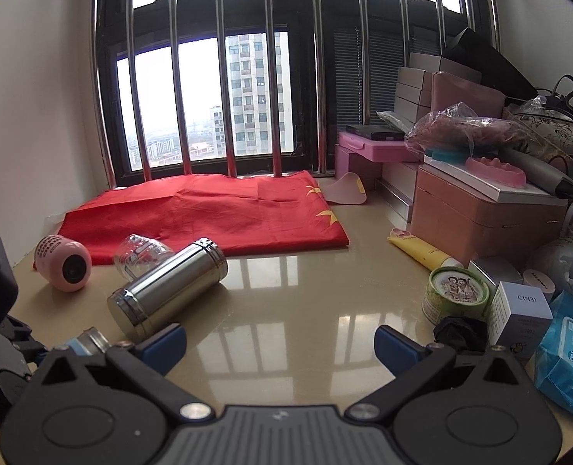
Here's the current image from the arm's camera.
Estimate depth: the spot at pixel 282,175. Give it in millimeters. 815 mm
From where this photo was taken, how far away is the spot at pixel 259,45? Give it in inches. 26.6 in
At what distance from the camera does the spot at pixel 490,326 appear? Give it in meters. 0.235 m
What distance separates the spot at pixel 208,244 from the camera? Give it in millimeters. 348 mm
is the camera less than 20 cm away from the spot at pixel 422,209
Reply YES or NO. NO
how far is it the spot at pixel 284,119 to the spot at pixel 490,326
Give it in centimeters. 77.6 cm
